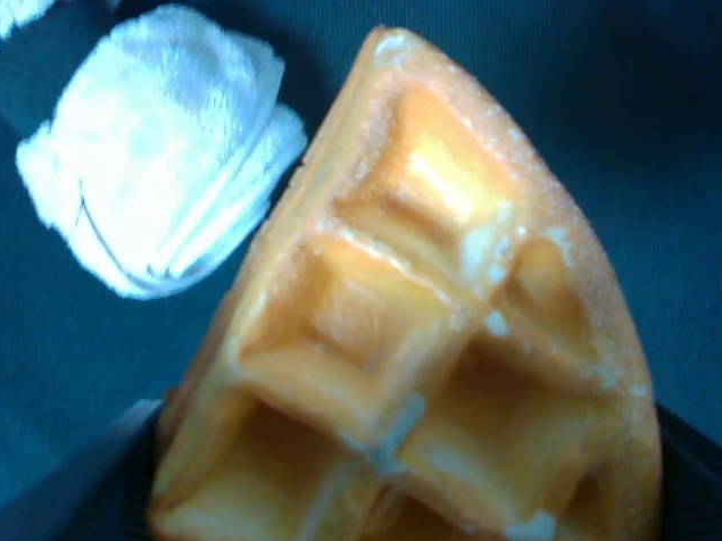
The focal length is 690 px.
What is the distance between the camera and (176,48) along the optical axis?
23.5 cm

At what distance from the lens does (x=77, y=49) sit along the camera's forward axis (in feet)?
0.823

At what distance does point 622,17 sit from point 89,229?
22.4 centimetres

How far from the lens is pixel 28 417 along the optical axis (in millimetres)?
336

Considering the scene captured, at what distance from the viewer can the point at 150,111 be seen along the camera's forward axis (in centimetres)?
23.0

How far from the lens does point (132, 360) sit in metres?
0.328

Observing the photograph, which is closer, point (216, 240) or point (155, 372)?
point (216, 240)

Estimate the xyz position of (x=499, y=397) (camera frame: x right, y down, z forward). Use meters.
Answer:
(0.017, 0.016, 0.087)

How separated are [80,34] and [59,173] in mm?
53

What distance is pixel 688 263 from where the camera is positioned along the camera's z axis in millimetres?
310

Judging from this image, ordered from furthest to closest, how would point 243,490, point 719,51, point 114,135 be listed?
point 719,51, point 114,135, point 243,490

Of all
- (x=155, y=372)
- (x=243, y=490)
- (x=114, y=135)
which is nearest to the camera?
(x=243, y=490)

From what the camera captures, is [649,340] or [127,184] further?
[649,340]

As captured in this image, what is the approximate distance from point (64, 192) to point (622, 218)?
0.227 m

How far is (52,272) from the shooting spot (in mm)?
317

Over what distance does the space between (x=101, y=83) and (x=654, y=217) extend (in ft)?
0.754

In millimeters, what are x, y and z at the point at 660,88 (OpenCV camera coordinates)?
(125, -76, 291)

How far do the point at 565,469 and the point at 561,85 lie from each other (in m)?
0.239

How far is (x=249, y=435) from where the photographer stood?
3.41 inches

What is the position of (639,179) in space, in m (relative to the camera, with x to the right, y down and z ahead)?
(0.120, -0.040, 0.301)

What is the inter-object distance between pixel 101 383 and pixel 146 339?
32 millimetres

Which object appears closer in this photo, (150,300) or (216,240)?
(216,240)

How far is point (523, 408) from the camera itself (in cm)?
8.6
